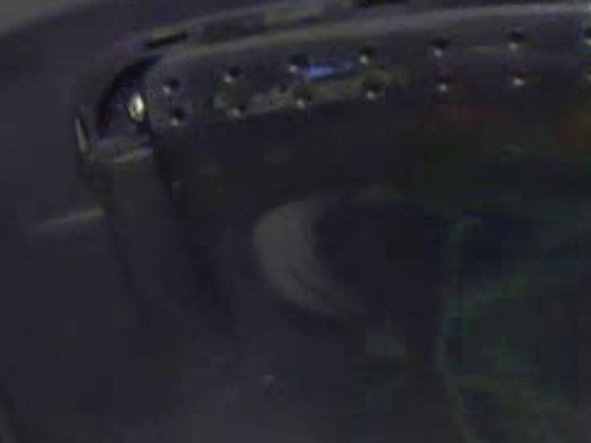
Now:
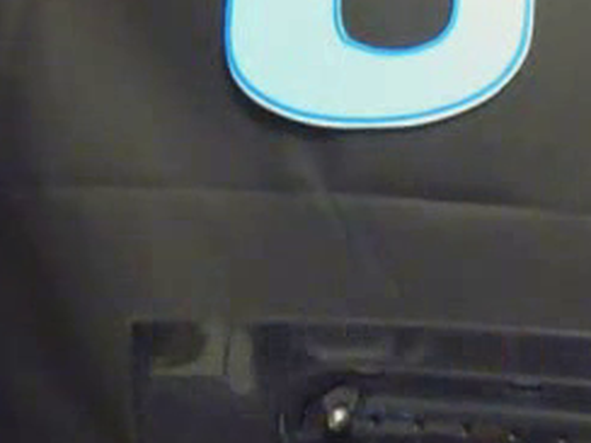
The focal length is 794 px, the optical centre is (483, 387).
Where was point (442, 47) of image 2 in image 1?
out of view
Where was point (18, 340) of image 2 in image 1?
out of view
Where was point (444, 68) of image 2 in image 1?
out of view
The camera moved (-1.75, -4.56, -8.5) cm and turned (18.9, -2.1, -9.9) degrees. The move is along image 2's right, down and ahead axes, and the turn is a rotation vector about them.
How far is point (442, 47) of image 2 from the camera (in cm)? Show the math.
In image 1: out of view, so can't triangulate
Depth ≈ 62.9 cm
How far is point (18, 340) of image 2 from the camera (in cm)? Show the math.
In image 1: out of view, so can't triangulate
Depth ≈ 70.5 cm
